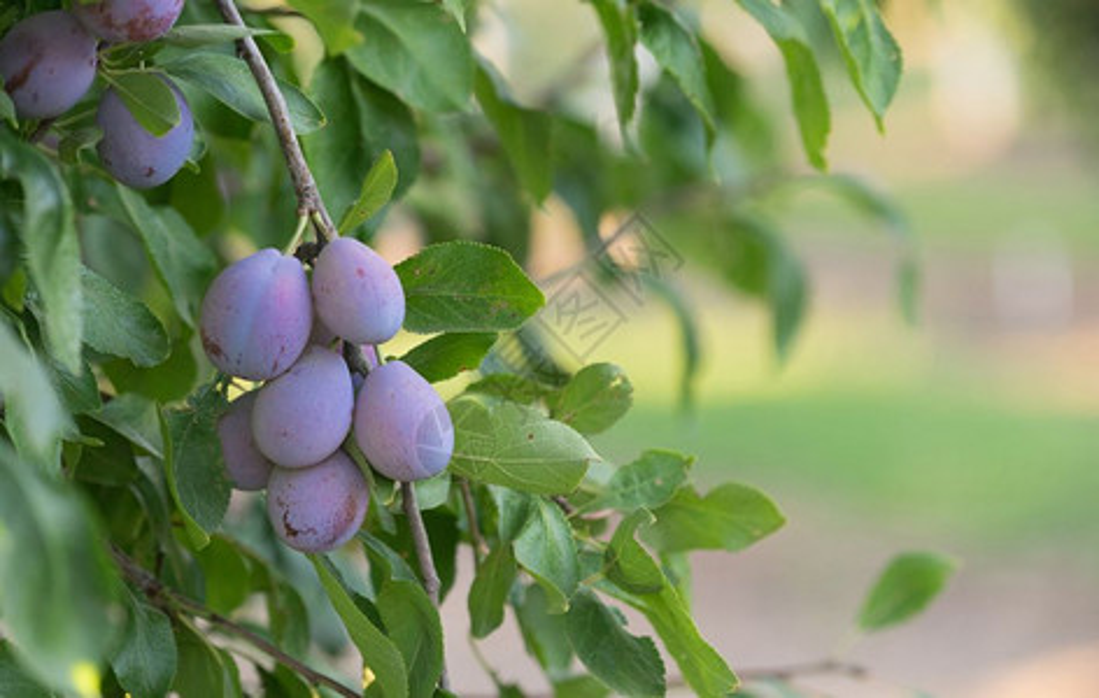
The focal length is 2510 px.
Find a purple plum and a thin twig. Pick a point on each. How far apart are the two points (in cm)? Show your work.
Purple plum: at (257, 315), depth ≈ 80.4 cm
Thin twig: at (422, 554), depth ≈ 86.8 cm
Gap across the image ≈ 9.6 cm
Depth gap = 86.8 - 80.4 = 6.4 cm
Straight-line distance = sqrt(gap across the image^2 + depth gap^2) = sqrt(9.6^2 + 6.4^2) = 11.5 cm
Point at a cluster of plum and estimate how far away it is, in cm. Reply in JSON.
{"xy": [317, 387], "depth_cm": 81.6}
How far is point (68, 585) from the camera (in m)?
0.654
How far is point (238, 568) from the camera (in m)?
1.088
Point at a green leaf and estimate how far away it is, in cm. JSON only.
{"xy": [196, 464], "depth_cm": 86.7}
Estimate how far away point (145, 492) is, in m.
0.998
